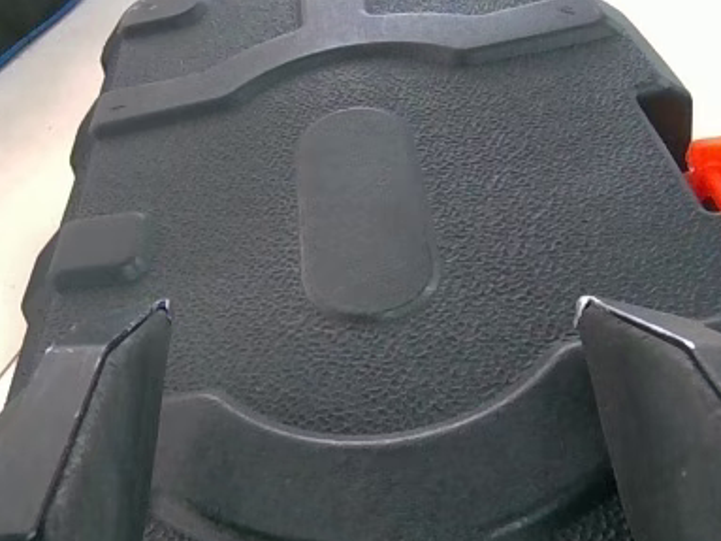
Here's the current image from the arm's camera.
### camera to point 319,496 distance pls
Measure in cm.
9.4 centimeters.

### camera to point 556,330 distance pls
Measure in cm.
10.8 centimeters.

### camera to point 533,48 distance pls
Measure in cm.
15.9 centimeters.

### camera to point 185,38 distance pls
Measure in cm.
19.9 centimeters.

### camera to point 204,270 distance pls
Measure in cm.
13.0 centimeters.

### camera to point 407,34 distance pls
Measure in cm.
16.7 centimeters.

### What's the z-distance of point 177,57 from the camera (cm)?
19.2 centimeters.

